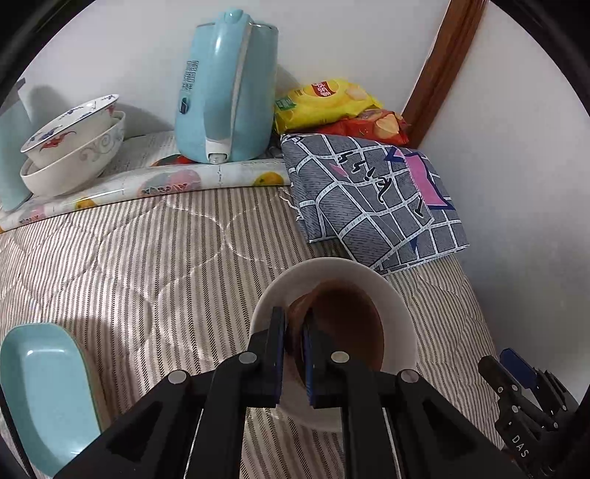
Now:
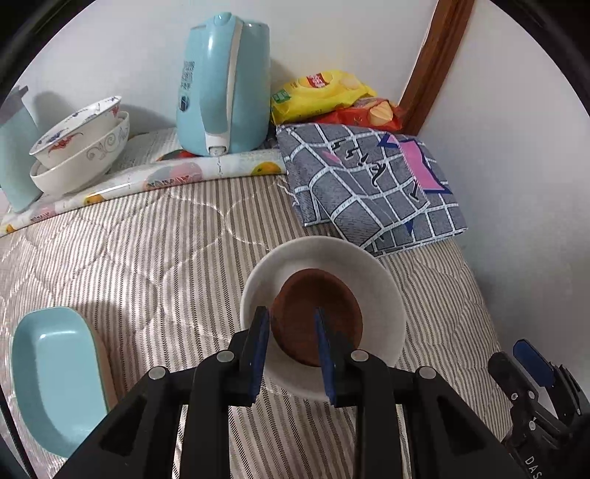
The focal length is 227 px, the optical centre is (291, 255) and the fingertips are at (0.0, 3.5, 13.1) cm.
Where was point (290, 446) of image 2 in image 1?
[297, 470]
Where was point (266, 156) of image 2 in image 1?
[270, 166]
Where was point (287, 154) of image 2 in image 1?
[293, 166]
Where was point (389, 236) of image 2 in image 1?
[394, 254]
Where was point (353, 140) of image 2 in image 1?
[360, 153]
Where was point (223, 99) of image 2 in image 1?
[228, 103]
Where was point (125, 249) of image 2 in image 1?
[117, 261]
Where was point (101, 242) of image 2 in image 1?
[91, 252]
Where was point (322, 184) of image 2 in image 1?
[331, 199]
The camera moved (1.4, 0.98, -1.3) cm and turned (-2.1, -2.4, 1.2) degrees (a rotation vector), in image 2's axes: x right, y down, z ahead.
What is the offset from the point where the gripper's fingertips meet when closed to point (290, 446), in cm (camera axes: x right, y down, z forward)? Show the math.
In image 1: (297, 470)
Lens distortion: too large to triangulate
Depth ≈ 13.8 cm
Right of the camera ≈ -0.1 cm
Down from the camera ≈ 15.7 cm
Offset = (right, down, depth) - fingertips = (-0.1, 15.7, 13.8) - (0.0, 3.5, 13.1) = (-0.1, 12.2, 0.7) cm
Would the fingertips close on that exact spot? no
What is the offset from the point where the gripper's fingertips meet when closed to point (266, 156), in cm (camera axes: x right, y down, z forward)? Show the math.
In image 1: (270, 166)
Lens distortion: too large to triangulate
Depth ≈ 27.0 cm
Right of the camera ≈ -3.2 cm
Down from the camera ≈ -12.7 cm
Offset = (right, down, depth) - fingertips = (-3.2, -12.7, 27.0) - (0.0, 3.5, 13.1) = (-3.2, -16.2, 13.9) cm
Would the fingertips close on that exact spot? no
